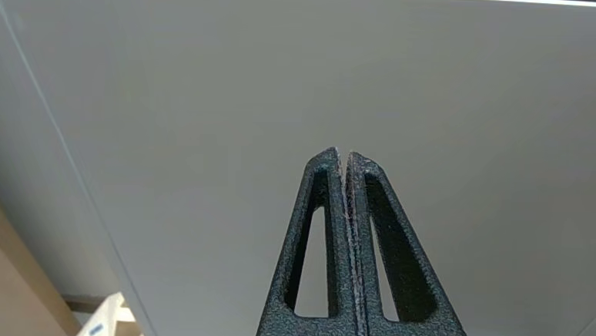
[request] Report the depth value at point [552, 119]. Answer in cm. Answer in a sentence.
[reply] From the viewpoint of this photo, point [552, 119] is 23.7 centimetres away.
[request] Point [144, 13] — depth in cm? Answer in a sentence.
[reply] The camera sees point [144, 13] at a depth of 21.5 centimetres.
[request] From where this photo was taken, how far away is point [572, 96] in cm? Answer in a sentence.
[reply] The distance from the camera to point [572, 96] is 22.6 centimetres.
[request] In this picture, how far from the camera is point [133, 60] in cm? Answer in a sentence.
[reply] The z-distance from the camera to point [133, 60] is 23.3 centimetres.
